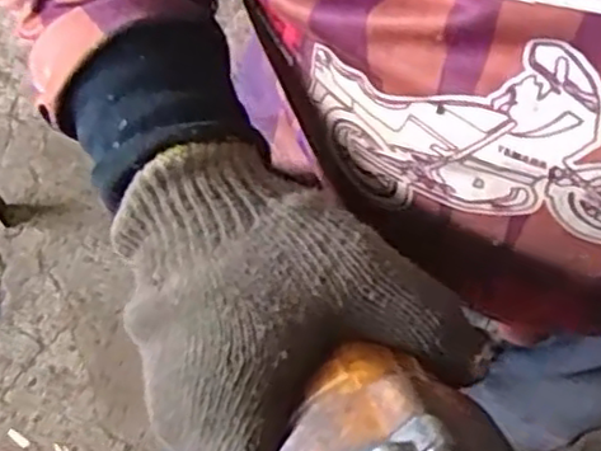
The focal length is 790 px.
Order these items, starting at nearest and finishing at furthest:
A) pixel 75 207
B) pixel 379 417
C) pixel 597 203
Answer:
pixel 379 417
pixel 597 203
pixel 75 207

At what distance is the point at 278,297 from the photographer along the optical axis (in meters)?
0.25

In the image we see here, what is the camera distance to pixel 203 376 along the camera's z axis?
247 millimetres

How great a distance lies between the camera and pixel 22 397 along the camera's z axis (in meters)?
1.19

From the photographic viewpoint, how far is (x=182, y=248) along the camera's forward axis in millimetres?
268

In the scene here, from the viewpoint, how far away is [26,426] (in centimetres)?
115.5

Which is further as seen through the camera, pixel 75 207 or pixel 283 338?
pixel 75 207

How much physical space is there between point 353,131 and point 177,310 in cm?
8.9

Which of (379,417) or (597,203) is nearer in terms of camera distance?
(379,417)

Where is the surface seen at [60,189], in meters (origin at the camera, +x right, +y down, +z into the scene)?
(-0.432, -0.064, 1.387)

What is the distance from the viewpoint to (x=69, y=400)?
117.9cm

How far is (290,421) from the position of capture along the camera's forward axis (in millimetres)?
248

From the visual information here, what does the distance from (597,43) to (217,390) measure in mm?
146

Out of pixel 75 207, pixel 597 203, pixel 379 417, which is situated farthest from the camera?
pixel 75 207

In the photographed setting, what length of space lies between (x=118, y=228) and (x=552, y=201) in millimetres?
146

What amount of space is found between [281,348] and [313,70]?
101 millimetres

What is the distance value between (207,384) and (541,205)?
0.383ft

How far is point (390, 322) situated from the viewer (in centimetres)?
25.6

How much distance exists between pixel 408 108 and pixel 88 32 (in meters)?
0.12

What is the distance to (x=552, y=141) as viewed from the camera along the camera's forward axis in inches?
8.98

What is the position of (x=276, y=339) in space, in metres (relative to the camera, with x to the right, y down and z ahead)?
(-0.008, 0.035, 0.247)

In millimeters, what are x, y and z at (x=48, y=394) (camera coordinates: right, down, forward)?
(-383, 256, 1185)
